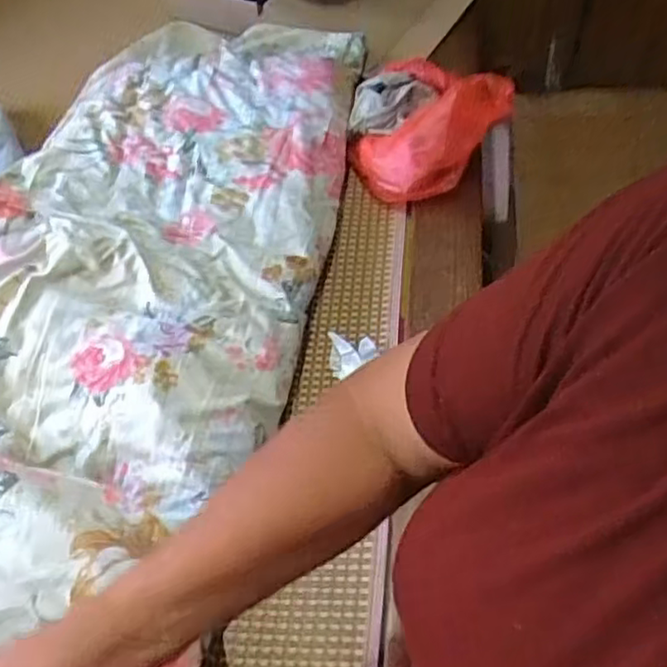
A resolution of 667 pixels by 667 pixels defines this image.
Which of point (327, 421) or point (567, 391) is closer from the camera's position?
point (567, 391)

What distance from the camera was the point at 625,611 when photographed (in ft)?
0.735

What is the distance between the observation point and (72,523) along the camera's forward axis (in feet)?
2.107

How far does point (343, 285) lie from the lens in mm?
980

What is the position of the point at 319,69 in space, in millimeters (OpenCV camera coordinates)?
(-25, -460, 1157)

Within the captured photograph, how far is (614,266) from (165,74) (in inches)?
40.66

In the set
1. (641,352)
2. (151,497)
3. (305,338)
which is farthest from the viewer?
(305,338)

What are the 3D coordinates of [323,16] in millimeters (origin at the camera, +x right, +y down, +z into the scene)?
(-20, -609, 1273)

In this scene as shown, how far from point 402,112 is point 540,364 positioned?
864mm

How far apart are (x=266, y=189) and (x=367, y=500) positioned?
673 mm

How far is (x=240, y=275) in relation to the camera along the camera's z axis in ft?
2.906

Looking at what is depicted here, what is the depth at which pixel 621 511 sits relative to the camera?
22.9 centimetres

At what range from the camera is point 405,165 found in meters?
0.984

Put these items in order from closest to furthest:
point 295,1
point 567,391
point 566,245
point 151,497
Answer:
point 567,391 → point 566,245 → point 151,497 → point 295,1

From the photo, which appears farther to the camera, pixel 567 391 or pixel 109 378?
pixel 109 378

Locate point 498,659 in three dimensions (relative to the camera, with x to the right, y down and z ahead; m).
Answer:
(0.066, 0.130, 0.265)

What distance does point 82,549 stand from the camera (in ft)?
2.062

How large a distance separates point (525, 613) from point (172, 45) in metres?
1.236

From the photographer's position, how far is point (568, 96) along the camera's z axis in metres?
2.012

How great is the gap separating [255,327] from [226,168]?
0.933ft

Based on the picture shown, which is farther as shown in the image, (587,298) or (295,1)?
(295,1)

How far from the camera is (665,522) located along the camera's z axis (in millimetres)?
216

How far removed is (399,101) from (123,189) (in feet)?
1.485
